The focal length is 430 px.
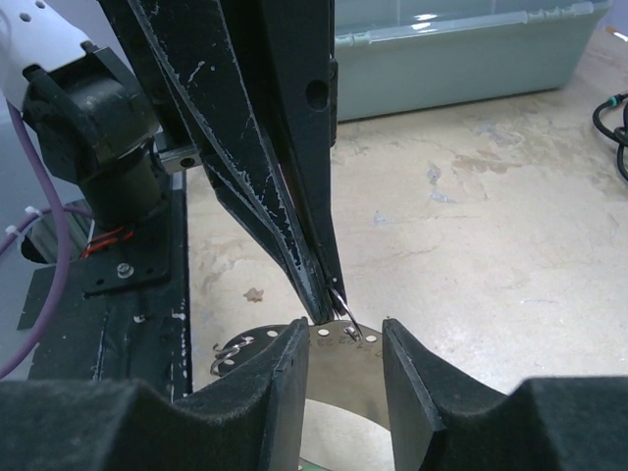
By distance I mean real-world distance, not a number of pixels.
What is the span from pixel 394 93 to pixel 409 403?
1.577 ft

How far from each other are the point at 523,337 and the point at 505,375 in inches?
1.42

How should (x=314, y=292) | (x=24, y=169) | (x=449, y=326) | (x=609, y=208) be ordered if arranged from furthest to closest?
(x=24, y=169)
(x=609, y=208)
(x=449, y=326)
(x=314, y=292)

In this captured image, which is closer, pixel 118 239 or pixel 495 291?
pixel 495 291

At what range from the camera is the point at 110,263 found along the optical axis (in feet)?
1.26

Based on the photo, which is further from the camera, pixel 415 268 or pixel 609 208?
pixel 609 208

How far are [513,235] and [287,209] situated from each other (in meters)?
0.30

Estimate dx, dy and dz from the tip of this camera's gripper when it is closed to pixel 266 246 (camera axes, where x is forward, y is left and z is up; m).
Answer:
(0.021, 0.029, 0.024)

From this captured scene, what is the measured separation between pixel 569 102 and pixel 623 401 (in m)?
0.61

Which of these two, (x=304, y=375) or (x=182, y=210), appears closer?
(x=304, y=375)

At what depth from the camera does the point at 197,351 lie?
325 millimetres

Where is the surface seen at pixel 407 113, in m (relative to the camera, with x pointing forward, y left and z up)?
(0.540, -0.121, 0.156)

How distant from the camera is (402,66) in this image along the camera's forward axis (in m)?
0.48

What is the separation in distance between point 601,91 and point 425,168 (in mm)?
303

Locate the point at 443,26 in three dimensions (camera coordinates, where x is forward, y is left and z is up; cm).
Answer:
(44.9, -13.9, 22.4)

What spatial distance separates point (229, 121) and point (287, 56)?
0.03 metres

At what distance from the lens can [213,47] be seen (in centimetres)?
12.1

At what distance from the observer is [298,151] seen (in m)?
0.14

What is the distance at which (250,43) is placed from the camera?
0.13 meters

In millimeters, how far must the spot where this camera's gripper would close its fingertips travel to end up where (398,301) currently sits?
198

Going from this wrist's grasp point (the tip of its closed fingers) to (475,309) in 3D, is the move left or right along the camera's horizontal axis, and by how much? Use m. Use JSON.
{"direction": "right", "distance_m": 0.115}

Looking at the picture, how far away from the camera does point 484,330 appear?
12.13 inches

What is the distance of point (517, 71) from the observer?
51.2 cm

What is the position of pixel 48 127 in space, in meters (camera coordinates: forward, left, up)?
(0.324, 0.191, 0.078)

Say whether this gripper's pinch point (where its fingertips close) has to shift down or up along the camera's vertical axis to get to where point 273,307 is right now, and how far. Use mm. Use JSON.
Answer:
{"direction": "down", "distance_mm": 30}

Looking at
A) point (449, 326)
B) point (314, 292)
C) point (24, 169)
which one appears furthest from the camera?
point (24, 169)

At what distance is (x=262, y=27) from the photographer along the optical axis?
123 mm
